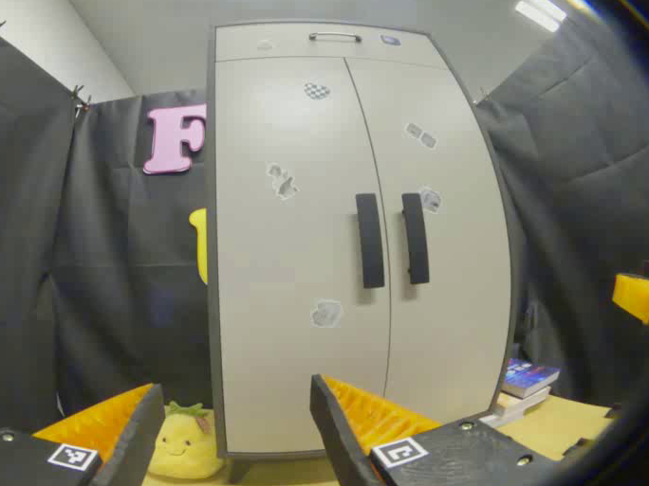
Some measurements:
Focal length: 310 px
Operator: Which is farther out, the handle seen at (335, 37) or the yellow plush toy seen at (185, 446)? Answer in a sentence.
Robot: Between the yellow plush toy seen at (185, 446) and the handle seen at (335, 37), the one that lies farther from the camera is the handle.
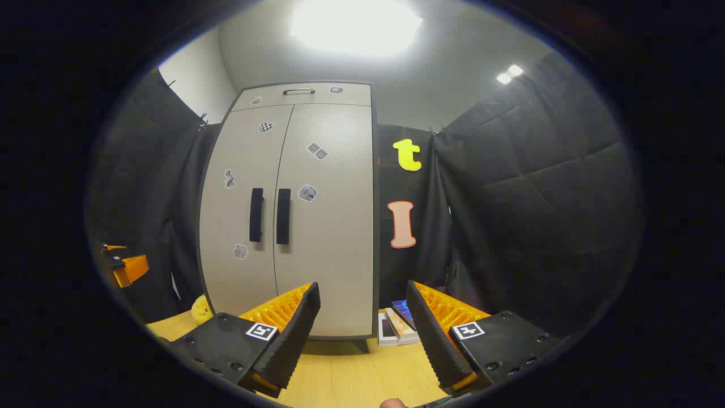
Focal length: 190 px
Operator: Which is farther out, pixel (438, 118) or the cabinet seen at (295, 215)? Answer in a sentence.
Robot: Between the cabinet seen at (295, 215) and pixel (438, 118), the one that lies farther from the camera is pixel (438, 118).
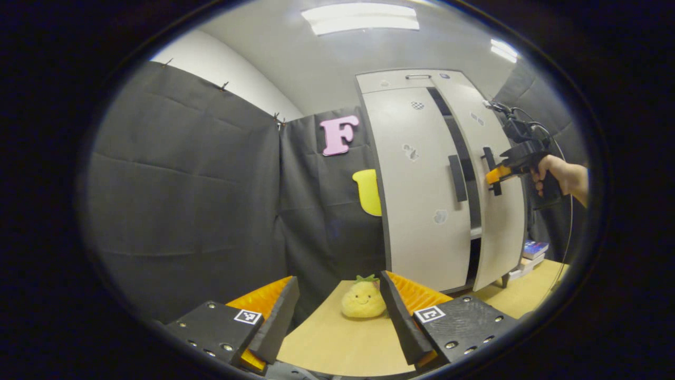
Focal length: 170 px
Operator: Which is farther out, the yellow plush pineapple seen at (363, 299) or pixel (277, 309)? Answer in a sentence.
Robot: Between pixel (277, 309) and the yellow plush pineapple seen at (363, 299), the one that lies farther from the camera is the yellow plush pineapple seen at (363, 299).
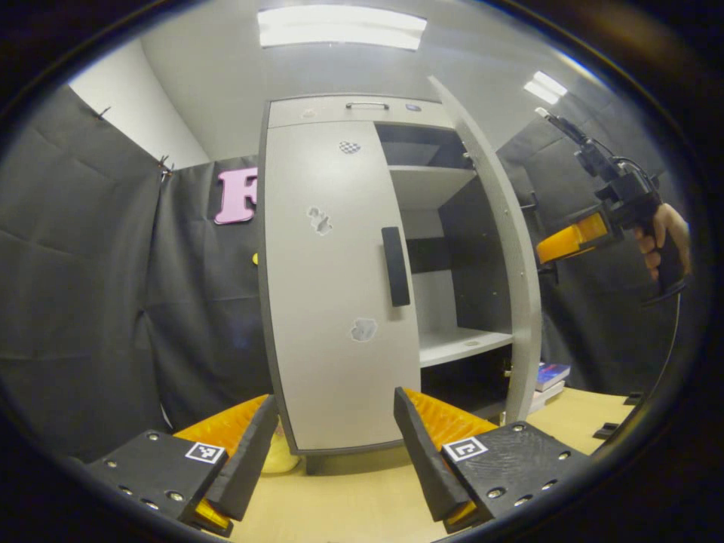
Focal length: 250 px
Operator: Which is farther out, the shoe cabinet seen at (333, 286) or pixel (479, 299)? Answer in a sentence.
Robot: Between pixel (479, 299) and the shoe cabinet seen at (333, 286), the one that lies farther from the camera is pixel (479, 299).
